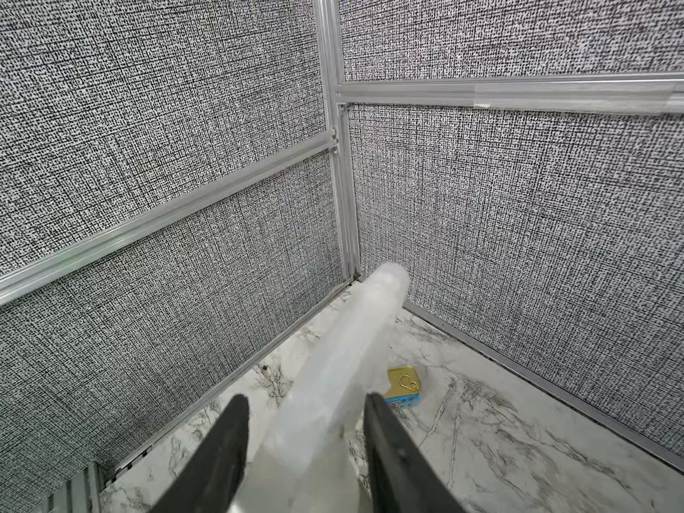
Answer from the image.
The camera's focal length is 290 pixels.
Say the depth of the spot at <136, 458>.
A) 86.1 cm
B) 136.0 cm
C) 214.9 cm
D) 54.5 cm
D) 54.5 cm
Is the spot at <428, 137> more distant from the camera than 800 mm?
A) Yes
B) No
B) No
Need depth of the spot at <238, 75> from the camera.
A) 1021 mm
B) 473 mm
B) 473 mm
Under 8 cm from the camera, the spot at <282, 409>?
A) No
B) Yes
A) No
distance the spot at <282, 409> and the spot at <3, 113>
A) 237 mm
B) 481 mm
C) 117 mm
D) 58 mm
B) 481 mm
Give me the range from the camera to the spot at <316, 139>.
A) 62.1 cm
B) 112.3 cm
A) 62.1 cm
